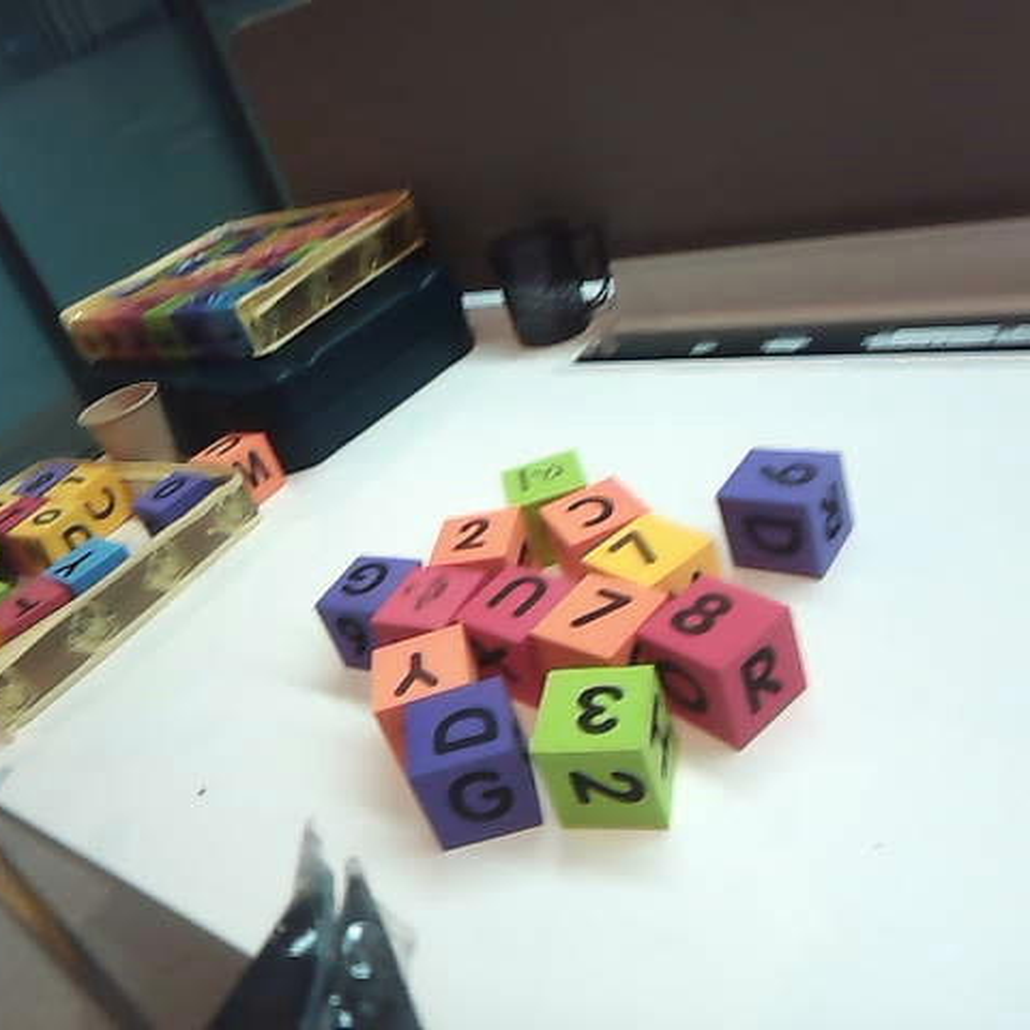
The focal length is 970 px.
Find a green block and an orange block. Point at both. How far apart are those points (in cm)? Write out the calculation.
Green block: at (601, 745), depth: about 40.8 cm
Orange block: at (593, 623), depth: about 47.6 cm
Offset in the image plane: about 4.4 cm
Depth offset = 47.6 - 40.8 = 6.8 cm
Distance = sqrt(offset in the image plane^2 + depth offset^2) = sqrt(4.4^2 + 6.8^2) = 8.1 cm
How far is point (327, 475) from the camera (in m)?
0.848
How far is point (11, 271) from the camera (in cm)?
302.2
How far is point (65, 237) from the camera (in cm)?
311.7
